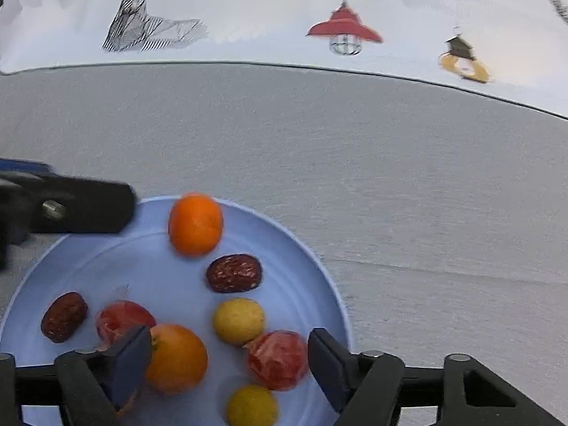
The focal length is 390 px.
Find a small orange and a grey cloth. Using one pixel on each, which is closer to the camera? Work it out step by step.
Small orange: at (196, 224), depth: about 22.5 cm
Grey cloth: at (444, 216), depth: about 25.0 cm
Depths: 22.5 < 25.0
Closer to the camera: small orange
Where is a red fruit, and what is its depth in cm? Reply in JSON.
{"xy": [279, 360], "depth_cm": 18.1}
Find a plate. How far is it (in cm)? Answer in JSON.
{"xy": [297, 253], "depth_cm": 21.8}
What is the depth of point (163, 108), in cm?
33.2
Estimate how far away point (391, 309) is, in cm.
21.9
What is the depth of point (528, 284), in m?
0.215
